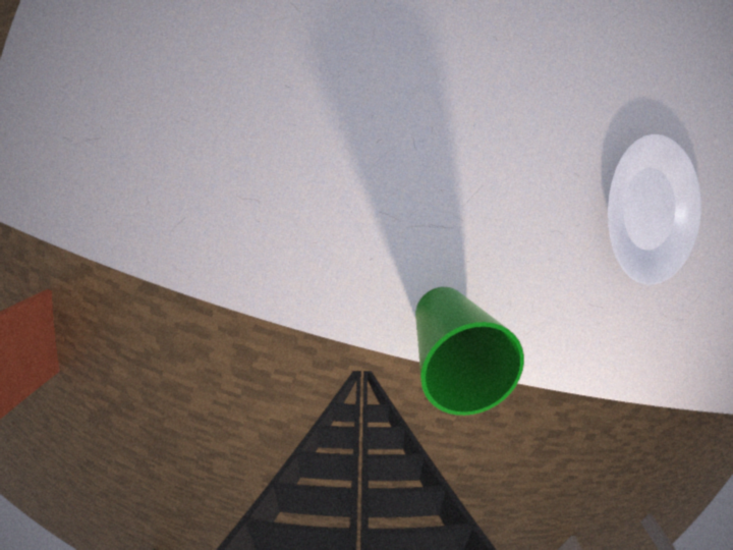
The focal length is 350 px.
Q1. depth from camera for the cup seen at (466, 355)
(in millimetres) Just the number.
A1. 282

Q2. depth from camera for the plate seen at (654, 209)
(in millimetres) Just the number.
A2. 288

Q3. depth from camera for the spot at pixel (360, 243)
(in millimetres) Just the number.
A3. 302

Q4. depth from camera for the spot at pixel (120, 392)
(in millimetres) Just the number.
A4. 1437

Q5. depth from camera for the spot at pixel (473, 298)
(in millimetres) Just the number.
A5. 317

